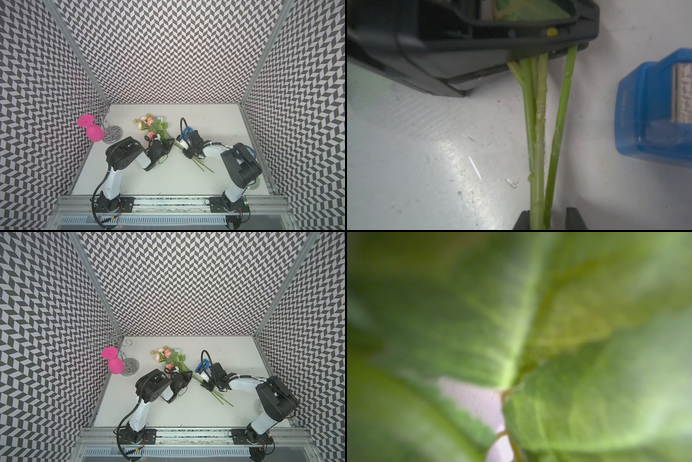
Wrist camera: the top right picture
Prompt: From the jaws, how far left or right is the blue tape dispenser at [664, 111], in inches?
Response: Should be 2.3 in to the right.

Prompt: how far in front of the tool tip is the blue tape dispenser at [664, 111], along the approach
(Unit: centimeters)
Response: 0.9 cm or so.

